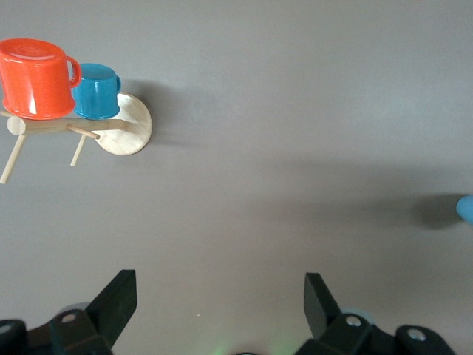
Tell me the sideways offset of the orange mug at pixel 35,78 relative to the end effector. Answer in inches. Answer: Should be 8.5 inches left.
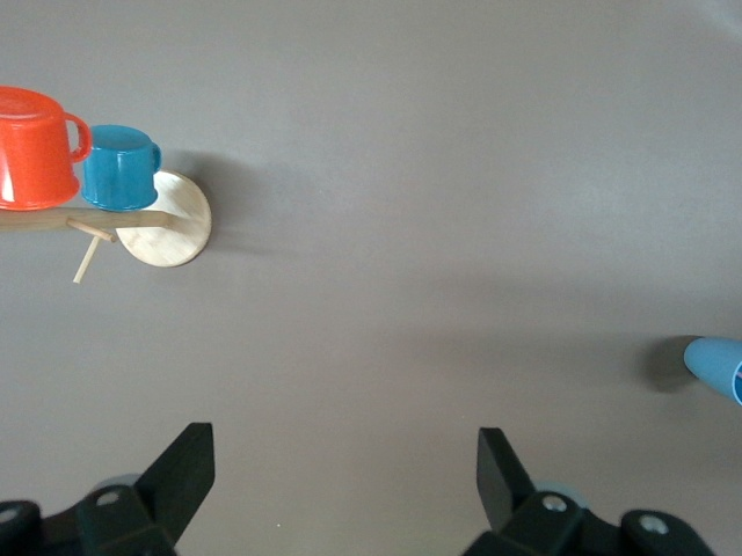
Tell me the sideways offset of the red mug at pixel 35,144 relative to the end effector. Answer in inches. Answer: Should be 9.4 inches left.
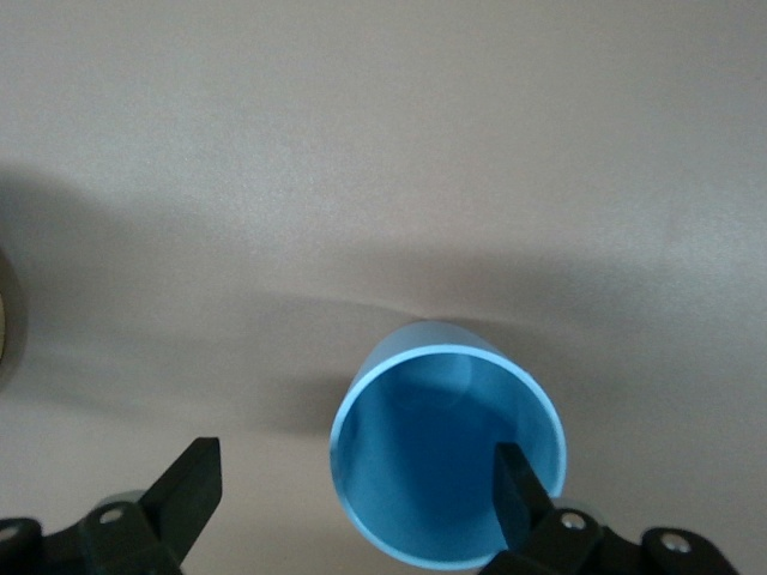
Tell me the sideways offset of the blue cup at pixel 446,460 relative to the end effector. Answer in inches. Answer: Should be 1.5 inches right.
